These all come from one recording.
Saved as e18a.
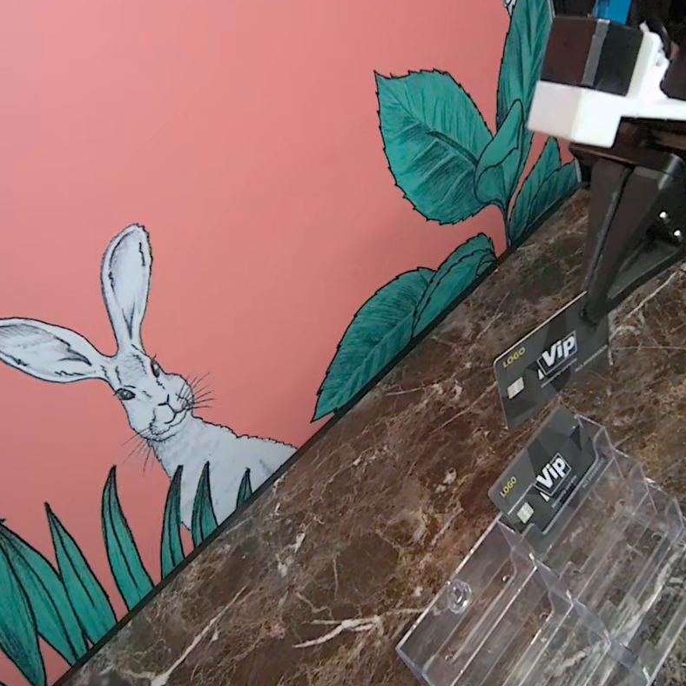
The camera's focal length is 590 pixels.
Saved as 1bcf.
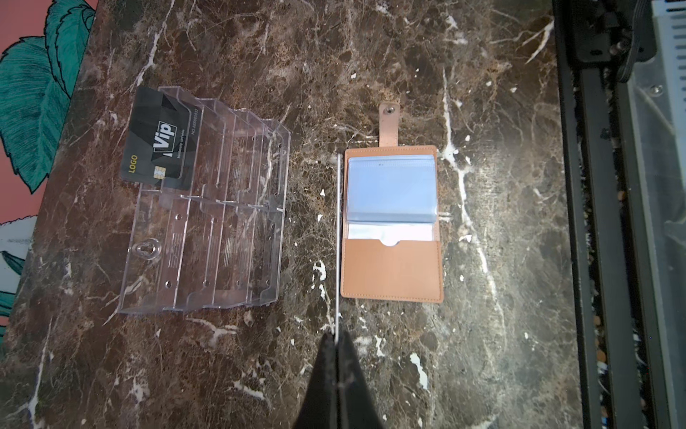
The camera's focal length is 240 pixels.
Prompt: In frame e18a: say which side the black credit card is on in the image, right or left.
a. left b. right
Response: b

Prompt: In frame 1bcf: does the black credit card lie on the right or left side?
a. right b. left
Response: b

